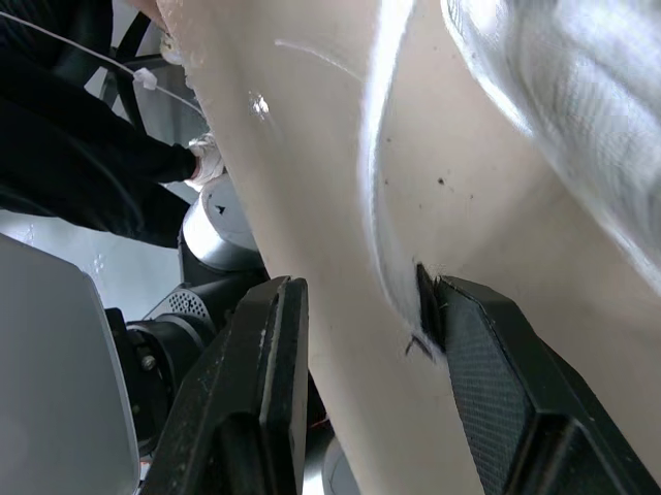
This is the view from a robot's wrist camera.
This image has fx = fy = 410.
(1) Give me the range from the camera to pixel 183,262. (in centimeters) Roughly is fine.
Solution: 34 cm
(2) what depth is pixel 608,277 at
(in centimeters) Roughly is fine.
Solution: 9 cm
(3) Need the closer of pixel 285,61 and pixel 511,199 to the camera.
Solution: pixel 511,199
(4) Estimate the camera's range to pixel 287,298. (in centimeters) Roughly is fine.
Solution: 8 cm
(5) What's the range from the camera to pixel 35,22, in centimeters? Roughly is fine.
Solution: 79 cm
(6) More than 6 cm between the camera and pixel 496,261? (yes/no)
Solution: yes
